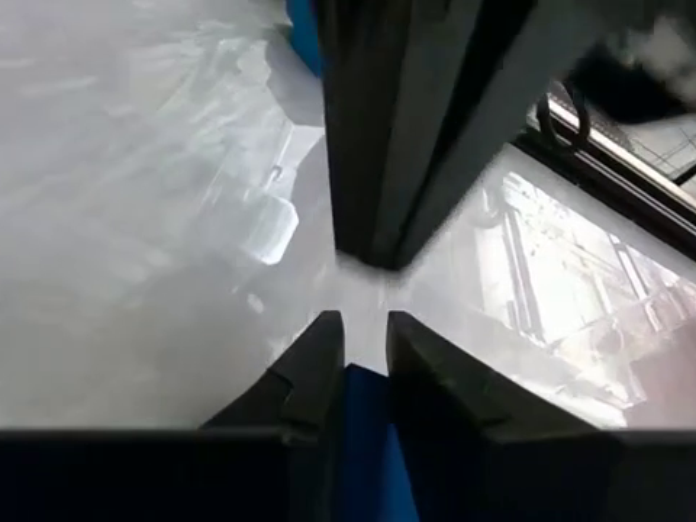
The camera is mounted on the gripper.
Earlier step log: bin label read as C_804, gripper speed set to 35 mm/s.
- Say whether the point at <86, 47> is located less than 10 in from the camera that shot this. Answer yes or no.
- yes
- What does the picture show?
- A close-up from a gripper shows dark fingers with a blue object between them, a dark post-like shape above, and a shiny pale surface with bright reflections.
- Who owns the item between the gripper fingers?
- The photo can't tell who owns it.
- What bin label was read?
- C_804
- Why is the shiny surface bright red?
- The shiny surface isn't bright red; it is a pale grey or whitish colour.
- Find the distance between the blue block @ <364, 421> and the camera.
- about 4 in
